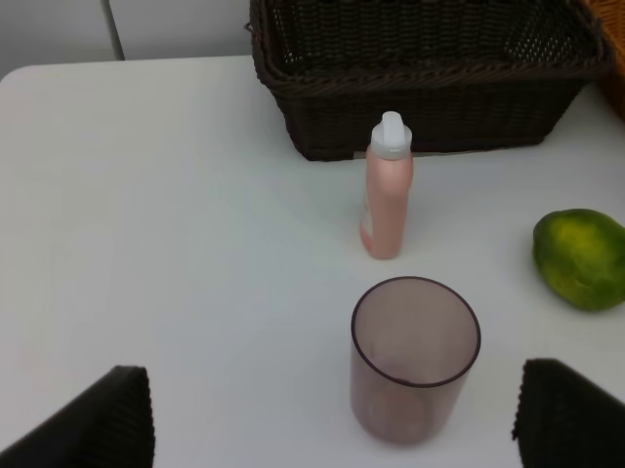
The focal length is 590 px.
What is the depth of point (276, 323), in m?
0.43
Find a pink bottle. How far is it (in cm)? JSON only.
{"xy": [389, 156], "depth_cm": 40.7}
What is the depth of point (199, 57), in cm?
68.1
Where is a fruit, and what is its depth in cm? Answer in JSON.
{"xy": [578, 253], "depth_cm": 41.1}
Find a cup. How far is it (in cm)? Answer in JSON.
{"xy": [415, 331], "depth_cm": 36.9}
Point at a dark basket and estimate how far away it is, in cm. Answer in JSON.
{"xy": [479, 73], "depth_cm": 46.5}
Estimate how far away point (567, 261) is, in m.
0.41
